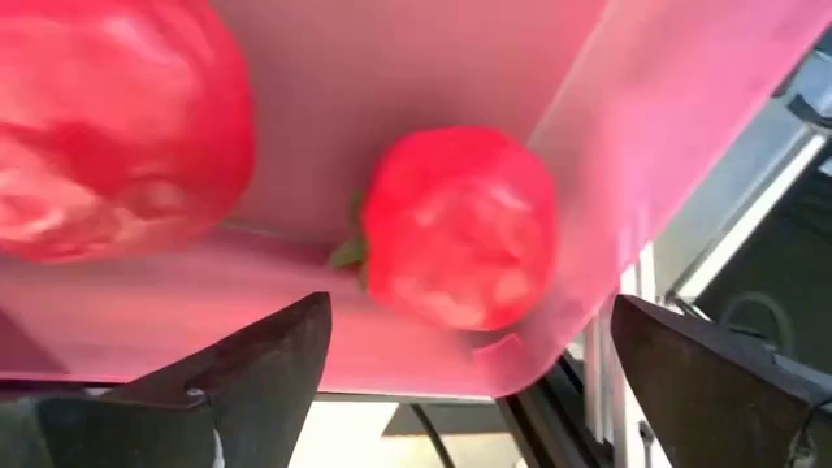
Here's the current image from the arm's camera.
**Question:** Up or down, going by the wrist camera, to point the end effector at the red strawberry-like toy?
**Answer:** up

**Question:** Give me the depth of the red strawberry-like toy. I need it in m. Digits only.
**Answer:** 0.126

